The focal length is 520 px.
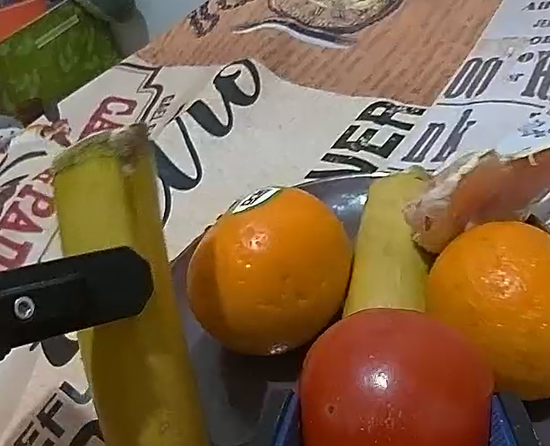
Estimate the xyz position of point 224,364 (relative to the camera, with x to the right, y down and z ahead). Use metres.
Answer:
(-0.022, 0.058, 0.215)

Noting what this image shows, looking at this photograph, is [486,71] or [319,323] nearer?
[319,323]

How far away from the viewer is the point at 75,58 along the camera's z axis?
4.791 ft

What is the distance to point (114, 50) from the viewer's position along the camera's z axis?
63.05 inches

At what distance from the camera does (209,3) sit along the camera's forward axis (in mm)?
529

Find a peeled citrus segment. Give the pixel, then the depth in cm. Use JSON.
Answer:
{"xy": [482, 192], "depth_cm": 16.9}

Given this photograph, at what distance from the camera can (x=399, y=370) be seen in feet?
0.329

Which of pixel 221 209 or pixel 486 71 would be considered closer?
pixel 221 209

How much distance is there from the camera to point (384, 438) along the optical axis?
0.096 meters

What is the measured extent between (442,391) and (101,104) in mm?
433

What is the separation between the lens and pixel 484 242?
15.7 centimetres

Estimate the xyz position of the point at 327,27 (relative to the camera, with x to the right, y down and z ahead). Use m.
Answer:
(0.040, -0.174, 0.444)

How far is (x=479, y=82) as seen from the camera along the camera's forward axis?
0.339 metres

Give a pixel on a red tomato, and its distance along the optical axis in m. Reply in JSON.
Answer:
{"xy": [397, 404], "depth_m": 0.097}

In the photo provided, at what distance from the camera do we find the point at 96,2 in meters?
1.411

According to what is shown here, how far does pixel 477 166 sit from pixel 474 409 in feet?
0.283

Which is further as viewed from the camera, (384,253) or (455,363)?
(384,253)

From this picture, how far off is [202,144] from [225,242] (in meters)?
0.186
